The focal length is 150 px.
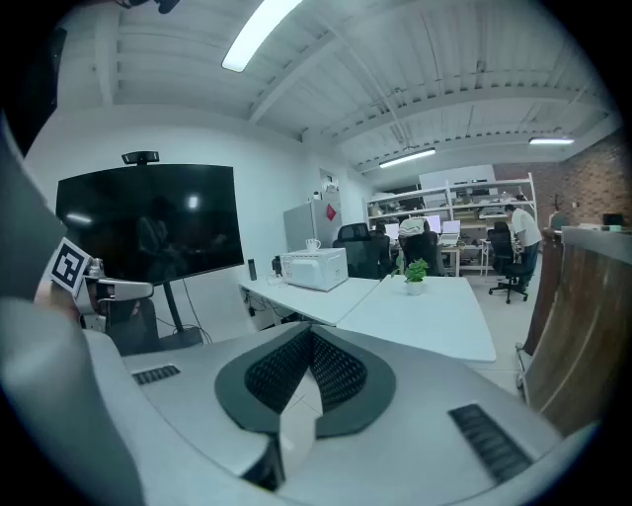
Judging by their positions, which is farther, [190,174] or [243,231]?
[243,231]

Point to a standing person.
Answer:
[525, 225]

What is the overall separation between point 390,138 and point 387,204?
6.011 ft

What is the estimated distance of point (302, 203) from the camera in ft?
6.950

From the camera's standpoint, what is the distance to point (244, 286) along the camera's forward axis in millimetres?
1299

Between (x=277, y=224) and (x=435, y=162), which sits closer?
(x=277, y=224)

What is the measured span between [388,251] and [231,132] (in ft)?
9.430

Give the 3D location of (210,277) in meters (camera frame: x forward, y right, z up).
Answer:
(1.239, -0.952, -0.236)

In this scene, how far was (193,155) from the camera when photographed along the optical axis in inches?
42.25

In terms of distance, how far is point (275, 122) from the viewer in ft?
5.693

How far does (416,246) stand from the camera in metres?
1.656

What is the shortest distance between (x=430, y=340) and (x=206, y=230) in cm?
122.6

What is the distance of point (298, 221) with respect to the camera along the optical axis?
1.681 meters

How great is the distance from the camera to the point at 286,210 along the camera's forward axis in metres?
1.810

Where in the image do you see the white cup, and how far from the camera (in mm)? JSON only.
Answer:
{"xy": [312, 244], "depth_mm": 1060}

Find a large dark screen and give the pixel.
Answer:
(149,221)

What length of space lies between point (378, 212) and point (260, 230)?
299.5cm

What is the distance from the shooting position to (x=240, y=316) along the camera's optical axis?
1428 mm

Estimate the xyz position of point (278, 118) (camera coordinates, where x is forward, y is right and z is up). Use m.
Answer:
(1.674, -0.466, 1.924)

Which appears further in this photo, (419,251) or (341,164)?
(341,164)
